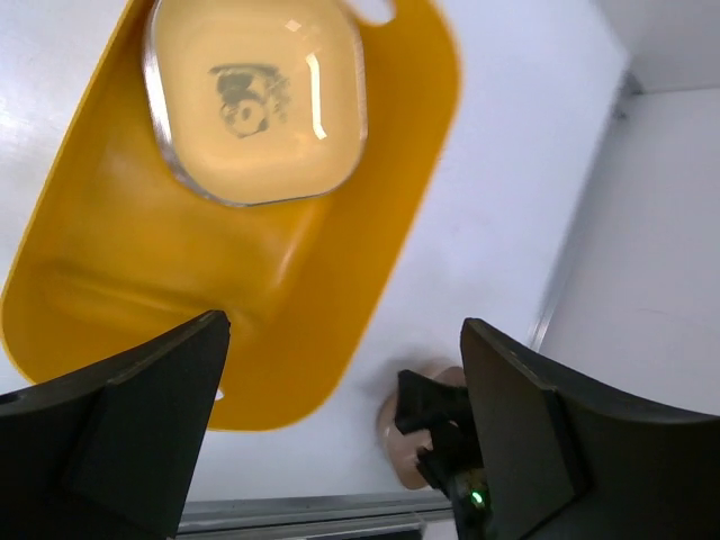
**Farther one, pixel x=542, y=410 or pixel x=183, y=514? Reply in plain English.**
Of pixel x=542, y=410 and pixel x=183, y=514, the camera is farther from pixel x=183, y=514.

**How far away does pixel x=320, y=189 sit from the point where this was shot in mm? Reply in plain English.**
The distance between the lens and pixel x=320, y=189 is 340 mm.

**Figure out whether pixel x=628, y=233 or pixel x=254, y=450 is nearer the camera. Reply in plain English.**
Of the two, pixel x=254, y=450 and pixel x=628, y=233, the one nearest the camera is pixel x=254, y=450.

**Which one's nearer, pixel x=459, y=113 or pixel x=290, y=153? Reply in plain English.**
Of pixel x=459, y=113 and pixel x=290, y=153, nearest the camera position is pixel x=290, y=153.

